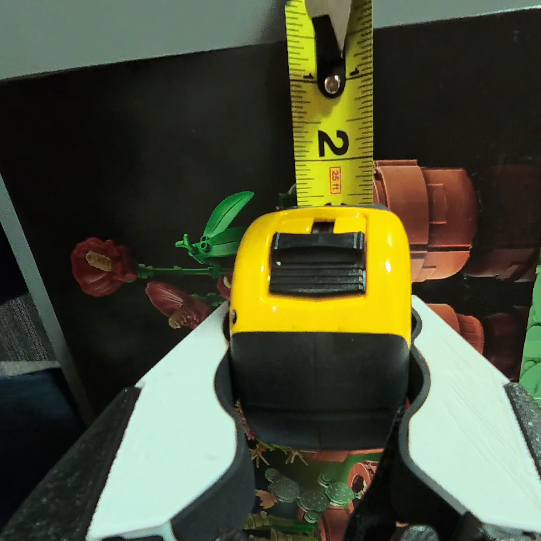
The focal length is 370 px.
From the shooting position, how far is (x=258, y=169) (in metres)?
0.16

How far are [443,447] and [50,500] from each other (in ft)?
0.24

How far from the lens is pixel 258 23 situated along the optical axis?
199mm

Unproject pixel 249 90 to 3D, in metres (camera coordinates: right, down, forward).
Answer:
(-0.005, -0.062, 0.152)

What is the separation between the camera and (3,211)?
10.61 inches

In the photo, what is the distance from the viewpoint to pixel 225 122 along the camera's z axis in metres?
0.16

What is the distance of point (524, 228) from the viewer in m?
0.13

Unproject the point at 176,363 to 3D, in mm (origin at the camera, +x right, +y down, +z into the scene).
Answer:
(-24, 26, 99)

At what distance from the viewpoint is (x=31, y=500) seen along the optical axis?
66 mm

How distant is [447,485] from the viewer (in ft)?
0.18

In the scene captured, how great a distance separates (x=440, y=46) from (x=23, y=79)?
0.509 feet

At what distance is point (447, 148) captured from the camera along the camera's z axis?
0.444 feet

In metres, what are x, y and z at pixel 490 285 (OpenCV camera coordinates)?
(0.091, 0.007, 0.140)

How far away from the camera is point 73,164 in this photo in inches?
7.11

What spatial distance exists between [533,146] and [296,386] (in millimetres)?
119

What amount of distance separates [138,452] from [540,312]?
0.15 m
